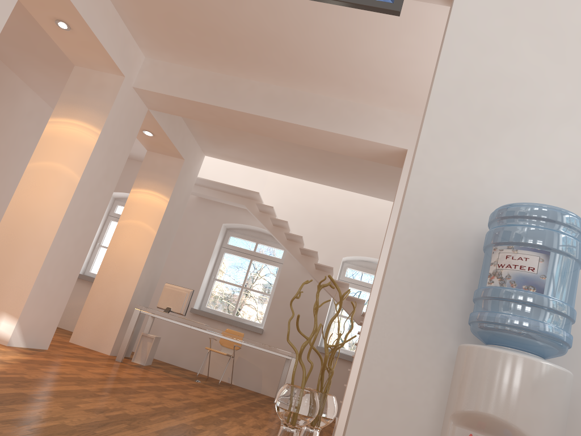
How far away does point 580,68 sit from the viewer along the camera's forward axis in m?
2.58

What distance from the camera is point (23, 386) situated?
322 cm

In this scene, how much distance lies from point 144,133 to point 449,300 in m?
5.73

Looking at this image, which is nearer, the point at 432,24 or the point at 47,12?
the point at 432,24

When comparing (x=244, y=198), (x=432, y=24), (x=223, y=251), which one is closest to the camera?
(x=432, y=24)

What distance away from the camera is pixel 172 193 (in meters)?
7.53

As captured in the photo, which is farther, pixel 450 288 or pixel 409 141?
pixel 409 141

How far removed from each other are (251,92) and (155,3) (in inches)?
52.1

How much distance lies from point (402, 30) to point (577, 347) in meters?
2.86

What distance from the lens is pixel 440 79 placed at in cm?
264

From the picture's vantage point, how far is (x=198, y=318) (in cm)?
883

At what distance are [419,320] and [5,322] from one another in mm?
4199

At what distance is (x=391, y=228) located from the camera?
16.2 ft

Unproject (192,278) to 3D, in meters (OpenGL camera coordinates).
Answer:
(-1.77, -1.09, -9.06)

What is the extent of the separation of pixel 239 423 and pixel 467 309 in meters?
2.89

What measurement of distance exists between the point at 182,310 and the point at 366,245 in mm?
3548

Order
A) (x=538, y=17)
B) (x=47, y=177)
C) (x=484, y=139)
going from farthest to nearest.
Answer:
1. (x=47, y=177)
2. (x=538, y=17)
3. (x=484, y=139)

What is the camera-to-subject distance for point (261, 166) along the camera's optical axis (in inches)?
319

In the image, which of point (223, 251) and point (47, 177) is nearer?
point (47, 177)

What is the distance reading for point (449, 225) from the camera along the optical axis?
2.40 m

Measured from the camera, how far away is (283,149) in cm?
718

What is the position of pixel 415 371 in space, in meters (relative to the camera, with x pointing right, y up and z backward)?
(0.55, -0.68, -2.22)

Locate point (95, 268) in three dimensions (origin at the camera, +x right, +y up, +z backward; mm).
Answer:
(-3887, -999, -10006)
